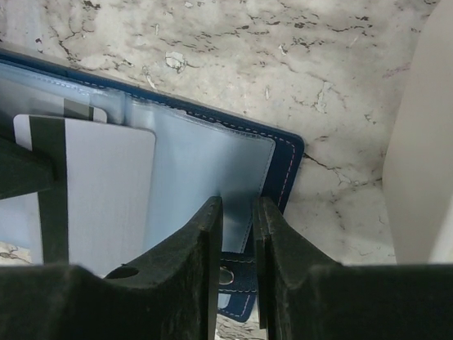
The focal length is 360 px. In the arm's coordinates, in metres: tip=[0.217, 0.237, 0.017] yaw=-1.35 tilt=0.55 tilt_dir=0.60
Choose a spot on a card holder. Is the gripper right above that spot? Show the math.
Card holder: pixel (282, 163)
Spot straight below the gripper: (242, 198)
Offset right in the picture ≈ 0.017 m
Offset up in the picture ≈ 0.018 m
Picture right, in the arm's axes = (cos(yaw), sin(yaw)) = (cos(-1.35), sin(-1.35)) = (0.219, -0.976)
Picture up, in the arm's axes = (-sin(yaw), cos(yaw)) = (0.976, 0.219)
Move = offset right × picture right + offset up × picture up = 0.017 × (0.219, -0.976) + 0.018 × (0.976, 0.219) = (0.021, -0.013) m
Target = tip + move = (0.217, 0.237) + (0.021, -0.013) = (0.238, 0.224) m
Length of the move = √(0.021² + (-0.013)²) = 0.025 m
Lined up (within 0.02 m)? 0.025 ≥ 0.02, so no
